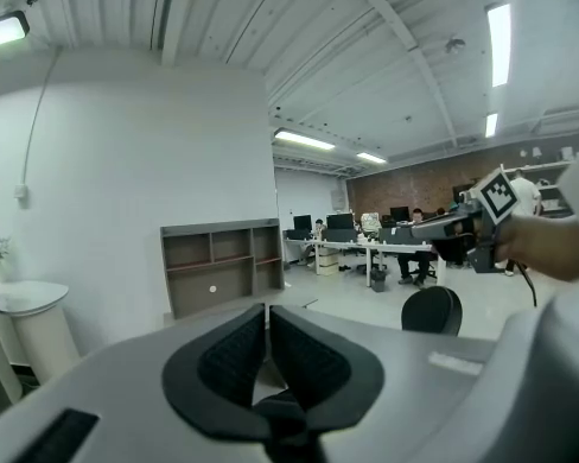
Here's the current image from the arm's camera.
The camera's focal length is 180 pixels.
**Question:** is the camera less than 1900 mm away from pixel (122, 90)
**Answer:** yes

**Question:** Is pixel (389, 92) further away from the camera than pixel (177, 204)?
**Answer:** yes

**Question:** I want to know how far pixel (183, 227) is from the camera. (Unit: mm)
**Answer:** 1110

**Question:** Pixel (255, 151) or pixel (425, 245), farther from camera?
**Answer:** pixel (425, 245)

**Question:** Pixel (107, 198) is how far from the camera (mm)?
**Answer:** 810

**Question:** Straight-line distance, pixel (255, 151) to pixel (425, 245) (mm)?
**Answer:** 2567

